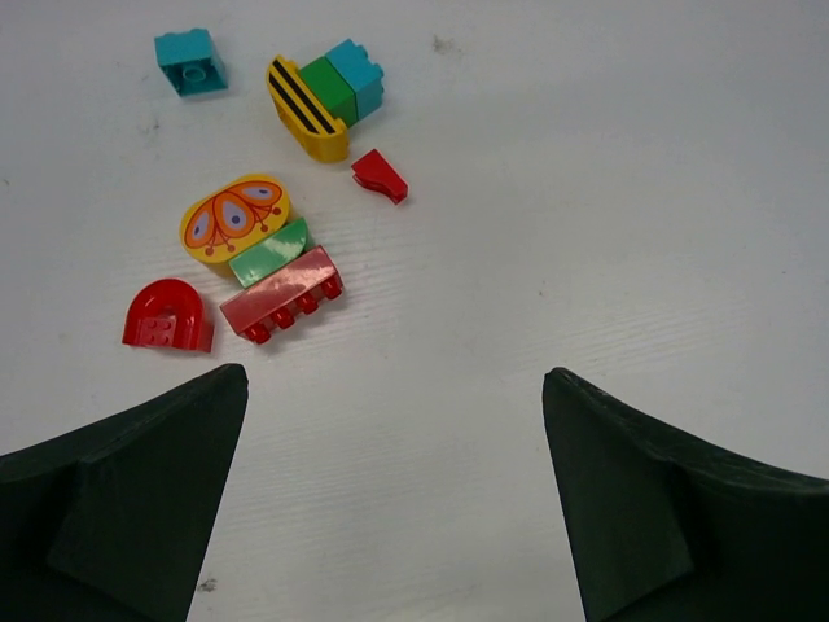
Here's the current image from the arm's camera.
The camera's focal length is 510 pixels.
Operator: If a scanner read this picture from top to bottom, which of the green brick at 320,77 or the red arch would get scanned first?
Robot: the green brick
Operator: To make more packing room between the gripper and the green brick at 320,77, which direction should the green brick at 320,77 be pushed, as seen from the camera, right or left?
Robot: left
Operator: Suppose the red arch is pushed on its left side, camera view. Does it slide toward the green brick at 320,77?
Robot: yes
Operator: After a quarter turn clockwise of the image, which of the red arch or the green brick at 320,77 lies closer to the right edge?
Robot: the green brick
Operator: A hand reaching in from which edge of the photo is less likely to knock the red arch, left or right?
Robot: right
